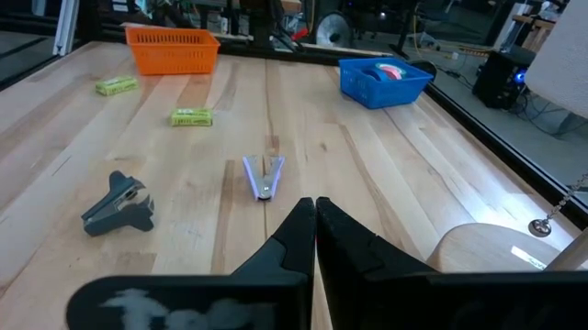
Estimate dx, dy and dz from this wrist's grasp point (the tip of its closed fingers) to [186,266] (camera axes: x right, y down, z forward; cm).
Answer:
(-9.3, 6.2, 12.5)

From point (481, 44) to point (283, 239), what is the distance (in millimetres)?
4533

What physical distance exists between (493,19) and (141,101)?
4.407 metres

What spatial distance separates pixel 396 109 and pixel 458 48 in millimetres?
3884

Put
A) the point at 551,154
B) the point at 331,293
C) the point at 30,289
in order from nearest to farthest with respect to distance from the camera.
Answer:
the point at 331,293 → the point at 30,289 → the point at 551,154

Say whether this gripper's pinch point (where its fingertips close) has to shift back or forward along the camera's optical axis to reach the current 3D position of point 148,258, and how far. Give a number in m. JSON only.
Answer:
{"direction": "forward", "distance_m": 0.126}

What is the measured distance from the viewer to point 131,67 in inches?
21.31

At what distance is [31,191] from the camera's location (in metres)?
0.274

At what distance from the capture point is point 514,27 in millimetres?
3279

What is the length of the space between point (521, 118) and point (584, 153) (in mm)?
597

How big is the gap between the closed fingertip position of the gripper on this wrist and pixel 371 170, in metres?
0.282

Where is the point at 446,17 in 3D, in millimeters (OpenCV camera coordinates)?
(2010, -1907, 3848)

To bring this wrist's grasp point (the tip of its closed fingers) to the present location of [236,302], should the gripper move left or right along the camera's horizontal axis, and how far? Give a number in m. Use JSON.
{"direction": "left", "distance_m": 0.017}

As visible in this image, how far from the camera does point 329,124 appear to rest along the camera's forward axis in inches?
18.18

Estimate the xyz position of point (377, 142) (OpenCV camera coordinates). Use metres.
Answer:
(0.125, -0.032, 0.435)

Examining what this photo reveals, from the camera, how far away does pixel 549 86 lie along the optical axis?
145 mm

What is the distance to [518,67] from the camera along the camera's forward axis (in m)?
2.760

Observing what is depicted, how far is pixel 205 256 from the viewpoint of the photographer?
244mm

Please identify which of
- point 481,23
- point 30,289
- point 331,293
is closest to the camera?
point 331,293

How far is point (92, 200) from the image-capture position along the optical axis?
10.82 inches

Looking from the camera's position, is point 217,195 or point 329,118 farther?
point 329,118

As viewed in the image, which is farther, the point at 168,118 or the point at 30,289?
the point at 168,118

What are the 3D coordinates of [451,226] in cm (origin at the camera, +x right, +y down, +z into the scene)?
(16.8, 6.6, 31.1)

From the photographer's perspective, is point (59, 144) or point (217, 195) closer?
point (217, 195)

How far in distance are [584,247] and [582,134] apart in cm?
353.4

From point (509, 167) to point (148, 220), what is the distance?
0.475 meters

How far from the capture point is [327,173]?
0.358 meters
